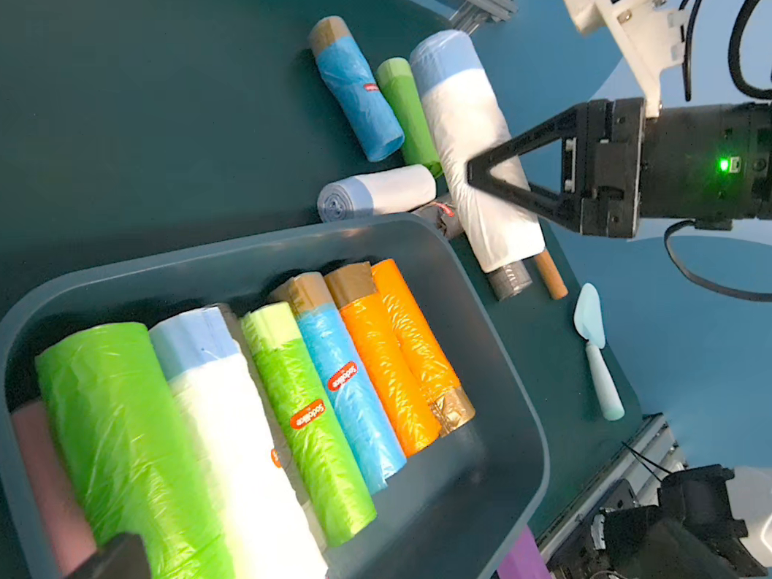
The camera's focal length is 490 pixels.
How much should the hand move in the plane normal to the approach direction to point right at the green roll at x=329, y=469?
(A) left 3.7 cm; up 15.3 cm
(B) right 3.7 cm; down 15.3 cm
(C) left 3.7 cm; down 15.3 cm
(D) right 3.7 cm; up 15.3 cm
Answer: (C) left 3.7 cm; down 15.3 cm
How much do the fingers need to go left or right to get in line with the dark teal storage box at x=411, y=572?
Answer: right 1.5 cm
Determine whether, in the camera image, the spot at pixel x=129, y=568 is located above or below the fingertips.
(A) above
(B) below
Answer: (B) below
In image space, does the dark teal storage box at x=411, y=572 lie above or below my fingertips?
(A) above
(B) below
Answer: (B) below
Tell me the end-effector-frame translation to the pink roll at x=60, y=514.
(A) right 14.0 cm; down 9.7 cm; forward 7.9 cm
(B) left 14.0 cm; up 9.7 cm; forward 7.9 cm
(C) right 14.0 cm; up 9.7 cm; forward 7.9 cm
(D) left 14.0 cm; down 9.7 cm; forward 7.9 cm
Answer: (D) left 14.0 cm; down 9.7 cm; forward 7.9 cm
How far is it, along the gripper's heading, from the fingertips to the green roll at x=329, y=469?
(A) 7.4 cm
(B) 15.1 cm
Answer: (B) 15.1 cm
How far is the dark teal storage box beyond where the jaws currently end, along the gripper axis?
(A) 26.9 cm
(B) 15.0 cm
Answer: (B) 15.0 cm
